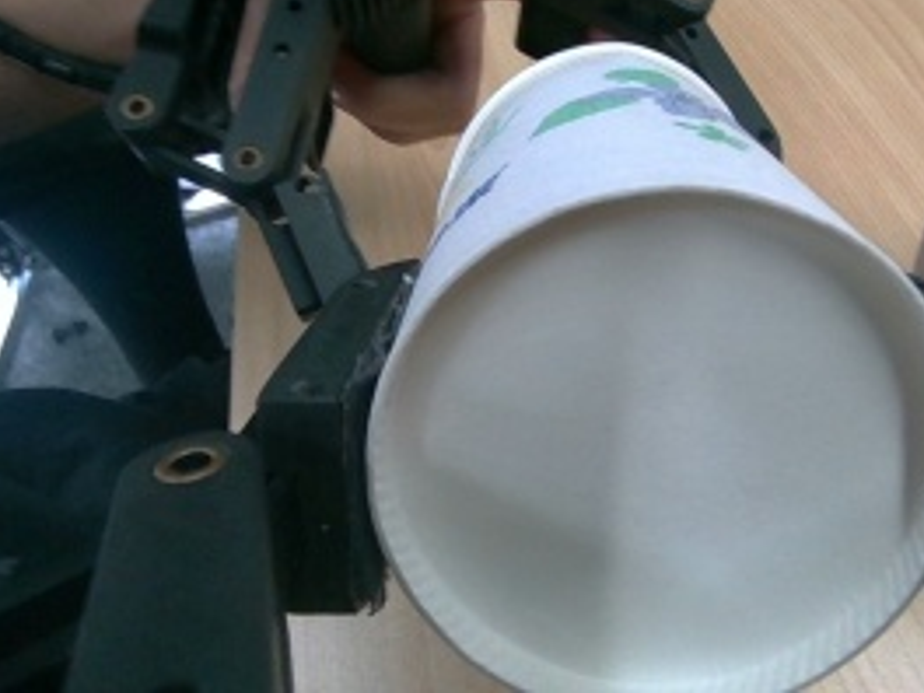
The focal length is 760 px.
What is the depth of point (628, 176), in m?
0.07
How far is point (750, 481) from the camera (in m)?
0.08
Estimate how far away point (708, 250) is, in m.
0.07
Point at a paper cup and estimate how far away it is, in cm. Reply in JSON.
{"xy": [663, 432], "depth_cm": 7.4}
